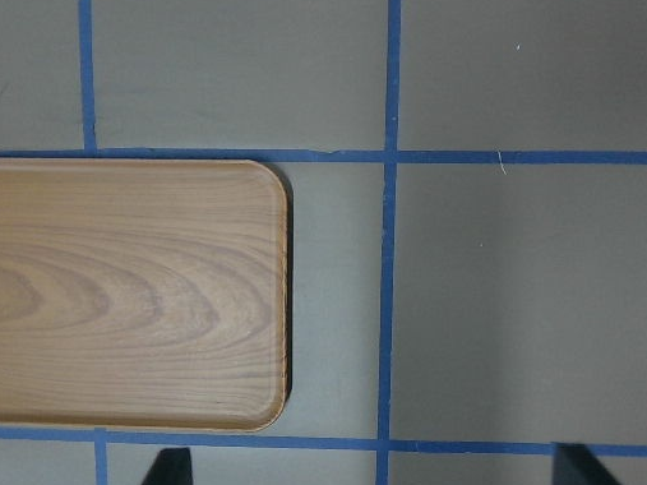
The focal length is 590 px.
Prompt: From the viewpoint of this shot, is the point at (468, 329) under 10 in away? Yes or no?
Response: No

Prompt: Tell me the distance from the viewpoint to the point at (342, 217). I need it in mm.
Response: About 478 mm

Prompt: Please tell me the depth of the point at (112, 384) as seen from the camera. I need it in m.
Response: About 0.501 m

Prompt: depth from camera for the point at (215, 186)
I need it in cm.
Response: About 47.7 cm

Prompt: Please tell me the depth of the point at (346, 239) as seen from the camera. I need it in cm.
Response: About 48.0 cm

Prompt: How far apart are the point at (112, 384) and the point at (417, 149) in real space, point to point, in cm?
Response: About 32.1 cm

